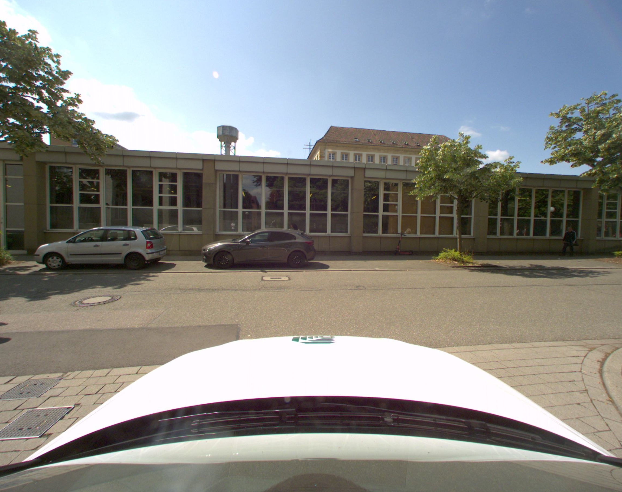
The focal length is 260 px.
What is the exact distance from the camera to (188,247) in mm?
13176

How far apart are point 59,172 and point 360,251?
15877mm

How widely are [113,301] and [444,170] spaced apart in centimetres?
1163

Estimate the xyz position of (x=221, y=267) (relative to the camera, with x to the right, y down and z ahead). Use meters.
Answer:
(-3.28, 0.77, 9.65)

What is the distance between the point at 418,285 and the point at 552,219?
15304 millimetres

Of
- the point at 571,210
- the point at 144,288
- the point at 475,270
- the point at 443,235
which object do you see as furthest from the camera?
the point at 571,210

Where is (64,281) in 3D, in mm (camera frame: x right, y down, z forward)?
(-6882, 966, 7335)

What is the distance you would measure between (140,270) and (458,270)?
38.1ft

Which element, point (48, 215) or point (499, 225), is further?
point (499, 225)

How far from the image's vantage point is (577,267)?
11.5 metres

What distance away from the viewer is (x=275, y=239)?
392 inches

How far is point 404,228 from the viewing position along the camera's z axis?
15141mm

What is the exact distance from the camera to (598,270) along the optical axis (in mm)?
11009

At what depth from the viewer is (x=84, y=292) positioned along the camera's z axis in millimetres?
6057

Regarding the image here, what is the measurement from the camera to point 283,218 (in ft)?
45.7

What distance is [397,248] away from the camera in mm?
14637

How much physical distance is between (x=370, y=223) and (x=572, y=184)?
483 inches

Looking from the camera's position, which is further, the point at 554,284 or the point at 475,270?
the point at 475,270

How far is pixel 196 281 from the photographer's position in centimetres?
744

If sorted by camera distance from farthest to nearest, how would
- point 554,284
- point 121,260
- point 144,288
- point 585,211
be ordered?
1. point 585,211
2. point 121,260
3. point 554,284
4. point 144,288

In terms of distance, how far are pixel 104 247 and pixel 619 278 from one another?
17464 millimetres

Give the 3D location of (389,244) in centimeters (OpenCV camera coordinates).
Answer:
(441, -11, 1477)

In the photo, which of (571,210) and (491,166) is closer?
(491,166)
